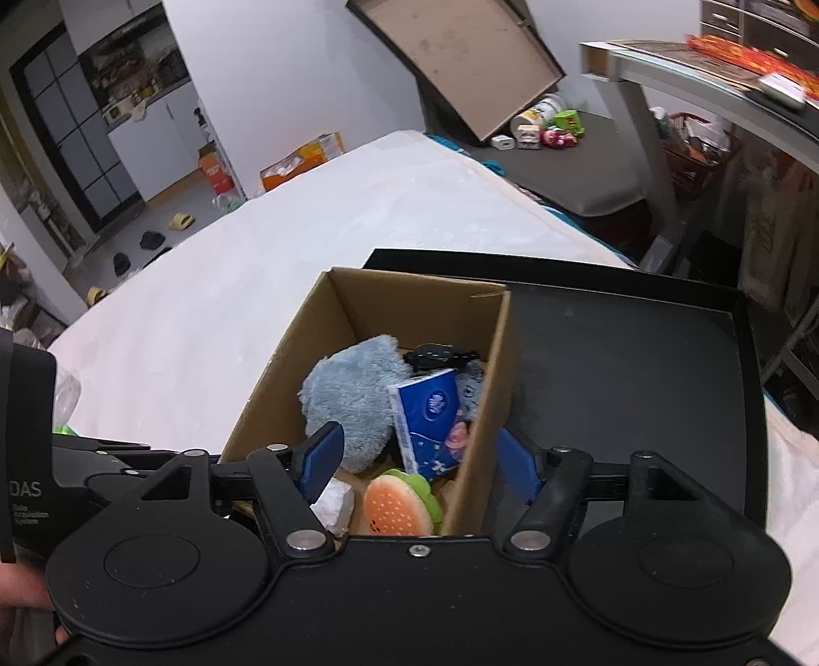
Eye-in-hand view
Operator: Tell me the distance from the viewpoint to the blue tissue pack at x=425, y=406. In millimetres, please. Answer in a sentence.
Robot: In this image, the depth of the blue tissue pack at x=425, y=406 is roughly 253 mm.
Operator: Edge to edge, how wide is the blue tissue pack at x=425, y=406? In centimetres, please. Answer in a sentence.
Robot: Measured across, the blue tissue pack at x=425, y=406 comes to 4.3 cm.
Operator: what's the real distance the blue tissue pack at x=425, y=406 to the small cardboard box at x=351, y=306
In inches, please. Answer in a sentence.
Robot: The distance of the blue tissue pack at x=425, y=406 from the small cardboard box at x=351, y=306 is about 5.1 in.
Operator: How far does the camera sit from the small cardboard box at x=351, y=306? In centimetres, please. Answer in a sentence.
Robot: The small cardboard box at x=351, y=306 appears at a camera distance of 33.8 cm.
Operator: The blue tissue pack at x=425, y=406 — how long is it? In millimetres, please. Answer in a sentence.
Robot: The longest visible dimension of the blue tissue pack at x=425, y=406 is 71 mm.
